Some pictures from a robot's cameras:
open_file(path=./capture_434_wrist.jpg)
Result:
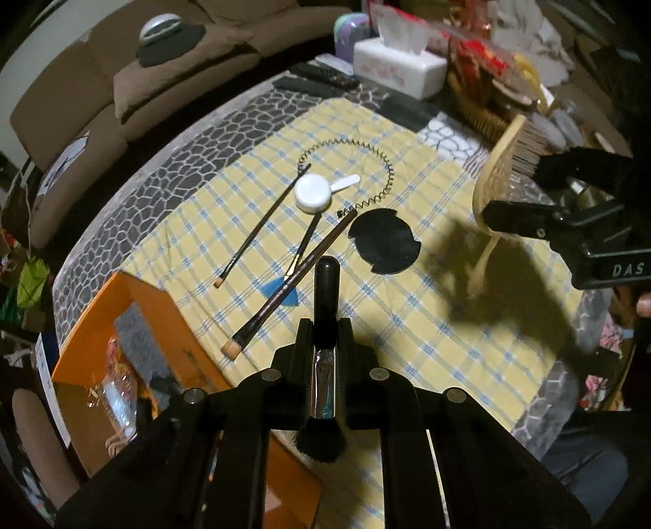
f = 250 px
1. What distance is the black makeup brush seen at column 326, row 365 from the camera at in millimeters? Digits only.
121
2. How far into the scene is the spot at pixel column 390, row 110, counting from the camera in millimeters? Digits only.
377
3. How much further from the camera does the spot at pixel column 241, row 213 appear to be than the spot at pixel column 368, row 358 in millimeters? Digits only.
229
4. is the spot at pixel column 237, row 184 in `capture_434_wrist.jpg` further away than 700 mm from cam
no
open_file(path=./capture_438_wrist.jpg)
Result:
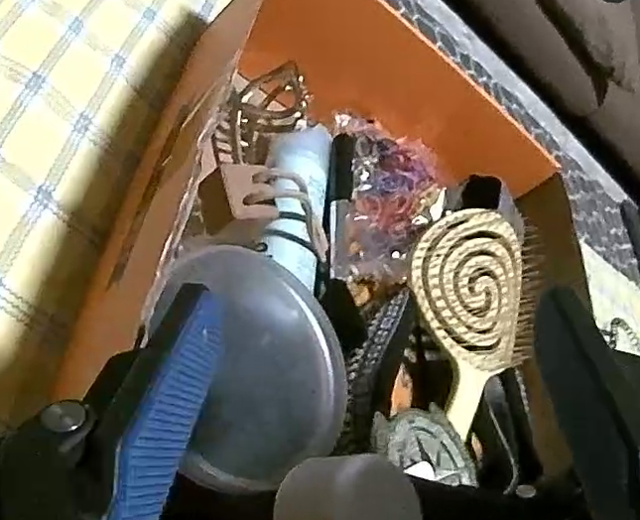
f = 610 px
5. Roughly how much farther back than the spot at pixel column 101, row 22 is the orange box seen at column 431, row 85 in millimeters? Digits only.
59
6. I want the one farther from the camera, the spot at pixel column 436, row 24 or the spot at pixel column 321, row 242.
spot at pixel column 436, row 24
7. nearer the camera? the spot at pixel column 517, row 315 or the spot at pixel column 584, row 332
spot at pixel column 584, row 332
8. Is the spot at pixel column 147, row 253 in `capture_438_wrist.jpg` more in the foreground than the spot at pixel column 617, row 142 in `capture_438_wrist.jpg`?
yes
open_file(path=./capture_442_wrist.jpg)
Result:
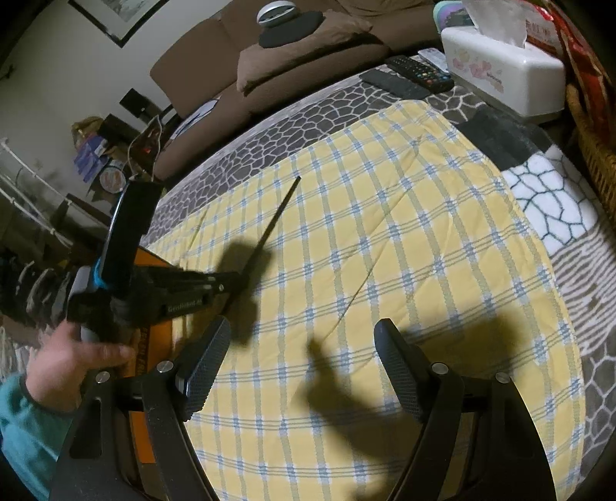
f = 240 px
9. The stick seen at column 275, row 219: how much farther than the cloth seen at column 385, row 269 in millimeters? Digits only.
95
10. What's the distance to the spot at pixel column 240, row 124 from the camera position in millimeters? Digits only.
848
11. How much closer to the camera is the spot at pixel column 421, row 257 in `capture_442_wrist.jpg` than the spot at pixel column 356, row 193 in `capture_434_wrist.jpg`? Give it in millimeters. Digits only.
145
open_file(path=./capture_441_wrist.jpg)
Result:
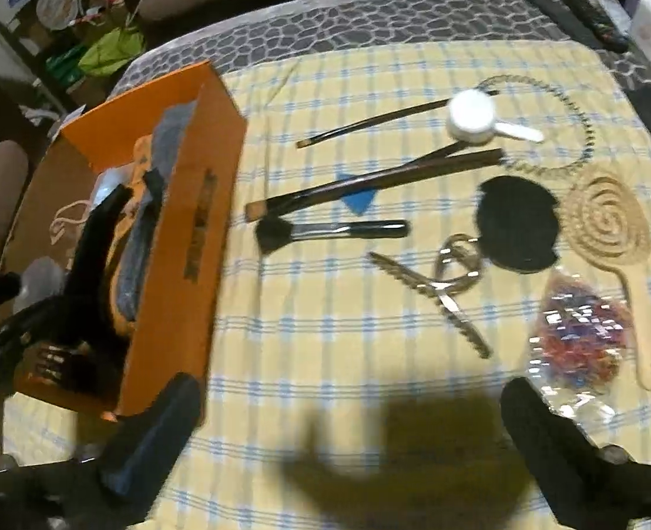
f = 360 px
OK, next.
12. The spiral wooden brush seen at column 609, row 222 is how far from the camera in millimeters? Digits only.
222
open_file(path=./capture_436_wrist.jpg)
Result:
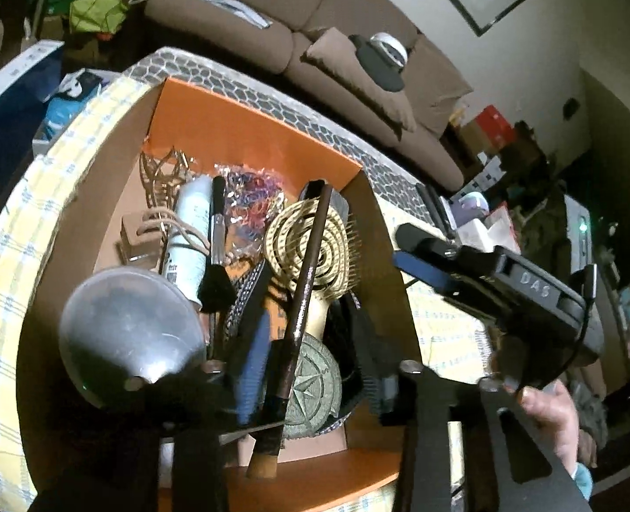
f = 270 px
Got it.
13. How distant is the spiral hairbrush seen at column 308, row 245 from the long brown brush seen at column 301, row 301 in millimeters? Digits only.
47
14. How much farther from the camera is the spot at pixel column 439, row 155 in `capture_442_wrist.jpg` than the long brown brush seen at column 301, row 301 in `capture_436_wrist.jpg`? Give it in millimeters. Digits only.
34
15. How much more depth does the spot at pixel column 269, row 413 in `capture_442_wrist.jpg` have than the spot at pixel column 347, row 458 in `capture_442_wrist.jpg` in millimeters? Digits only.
46
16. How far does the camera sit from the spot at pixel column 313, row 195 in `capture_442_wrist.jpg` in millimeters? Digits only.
263
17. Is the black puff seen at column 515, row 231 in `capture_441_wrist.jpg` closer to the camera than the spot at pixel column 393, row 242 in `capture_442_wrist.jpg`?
no
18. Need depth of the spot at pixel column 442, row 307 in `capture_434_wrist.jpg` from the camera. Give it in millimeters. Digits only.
250
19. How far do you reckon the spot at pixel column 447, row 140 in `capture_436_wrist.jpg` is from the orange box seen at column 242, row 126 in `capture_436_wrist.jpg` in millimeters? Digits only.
1836
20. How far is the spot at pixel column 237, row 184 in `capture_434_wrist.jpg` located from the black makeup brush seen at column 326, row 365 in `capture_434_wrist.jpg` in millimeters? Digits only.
301
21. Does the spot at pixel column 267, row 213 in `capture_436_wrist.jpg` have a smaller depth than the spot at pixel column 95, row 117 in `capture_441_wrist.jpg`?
yes
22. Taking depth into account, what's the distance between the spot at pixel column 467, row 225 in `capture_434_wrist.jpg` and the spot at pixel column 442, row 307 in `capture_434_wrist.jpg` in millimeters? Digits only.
115
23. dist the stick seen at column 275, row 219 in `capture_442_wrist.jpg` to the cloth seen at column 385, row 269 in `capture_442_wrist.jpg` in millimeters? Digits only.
147
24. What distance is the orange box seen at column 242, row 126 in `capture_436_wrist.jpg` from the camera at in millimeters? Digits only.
228
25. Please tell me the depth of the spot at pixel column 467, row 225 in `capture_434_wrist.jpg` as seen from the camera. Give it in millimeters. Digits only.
282
